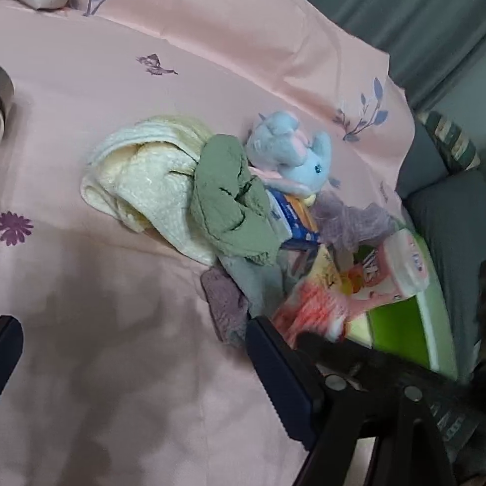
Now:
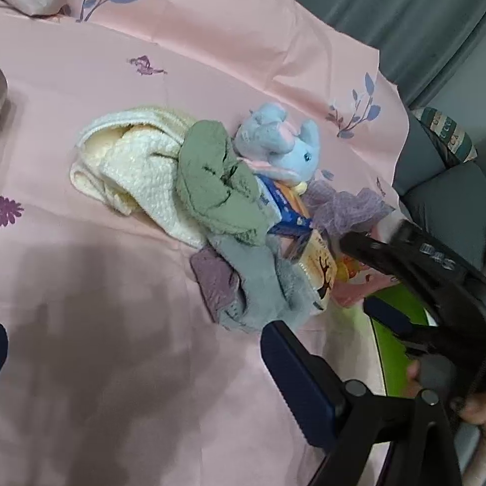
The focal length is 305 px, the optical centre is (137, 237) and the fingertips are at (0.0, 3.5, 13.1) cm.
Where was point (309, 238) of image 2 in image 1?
[316, 253]
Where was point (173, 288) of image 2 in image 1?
[183, 306]
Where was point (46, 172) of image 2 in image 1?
[56, 185]
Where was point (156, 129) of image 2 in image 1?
[172, 147]
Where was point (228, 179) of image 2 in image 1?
[242, 197]
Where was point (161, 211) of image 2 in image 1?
[174, 231]
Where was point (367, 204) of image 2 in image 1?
[376, 221]
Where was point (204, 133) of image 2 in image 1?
[220, 150]
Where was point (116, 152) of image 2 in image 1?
[132, 171]
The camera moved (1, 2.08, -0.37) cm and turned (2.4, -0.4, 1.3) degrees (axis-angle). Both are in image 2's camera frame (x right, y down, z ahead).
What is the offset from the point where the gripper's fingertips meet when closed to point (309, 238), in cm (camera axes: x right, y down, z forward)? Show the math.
Same point in image 1: (316, 253)
Lens distortion: too large to triangulate
Estimated depth ≈ 24.8 cm
Right of the camera ≈ 15.7 cm
Down from the camera ≈ 0.1 cm
From the fingertips = (right, down, depth) − fingertips = (15.7, 0.1, 24.8) − (0.0, 3.5, 13.1) = (15.7, -3.4, 11.7) cm
Would the fingertips close on that exact spot? no
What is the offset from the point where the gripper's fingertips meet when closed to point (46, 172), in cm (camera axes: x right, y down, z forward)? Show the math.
Same point in image 1: (56, 185)
Lens distortion: small
Without the rotation = (56, 185) rotated by (-2.4, 0.4, -1.3) degrees = (58, 200)
Disparity in y = 200 − 172 = 28 px
Pixels from centre = 200 − 237 = -37 px
Depth = (focal length × move down − pixels from centre × move ahead) ÷ disparity = (305 × 2.08 − (-37) × (-0.37)) ÷ 28 = (634.4 − 13.69) ÷ 28 = 620.71 ÷ 28 = 22.2 cm
Right of the camera ≈ -6.9 cm
Down from the camera ≈ -4.9 cm
From the fingertips = (right, down, depth) − fingertips = (-6.9, -4.9, 22.2) − (0.0, 3.5, 13.1) = (-6.9, -8.4, 9.1) cm
Would the fingertips close on that exact spot? no
